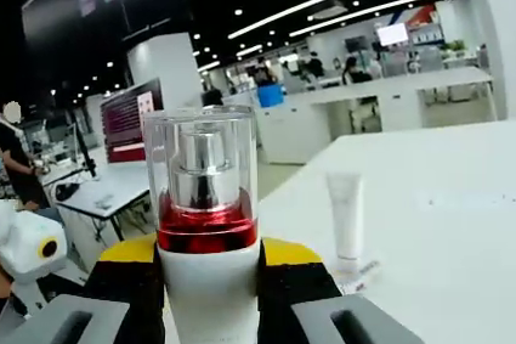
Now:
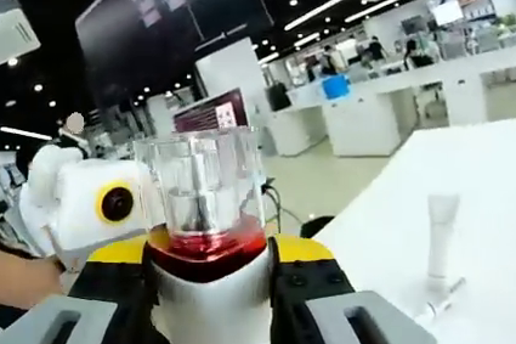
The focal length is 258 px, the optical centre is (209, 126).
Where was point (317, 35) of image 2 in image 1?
[260, 47]
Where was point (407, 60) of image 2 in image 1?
[345, 75]
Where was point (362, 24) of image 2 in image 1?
[306, 40]
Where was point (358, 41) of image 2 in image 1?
[300, 56]
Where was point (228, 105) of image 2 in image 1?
[148, 94]
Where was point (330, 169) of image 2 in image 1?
[261, 175]
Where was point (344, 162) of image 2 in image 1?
[274, 168]
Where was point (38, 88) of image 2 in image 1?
out of view
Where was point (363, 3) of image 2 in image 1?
[309, 19]
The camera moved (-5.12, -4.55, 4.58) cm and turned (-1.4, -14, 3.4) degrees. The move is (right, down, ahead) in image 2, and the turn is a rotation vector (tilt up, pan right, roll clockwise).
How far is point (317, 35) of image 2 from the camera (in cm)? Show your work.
In image 1: (260, 47)
Lens distortion: too large to triangulate
Depth by eye: about 469.7 cm
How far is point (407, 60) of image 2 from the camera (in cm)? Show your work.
In image 1: (345, 75)
Lens distortion: too large to triangulate
Depth by eye: about 274.8 cm
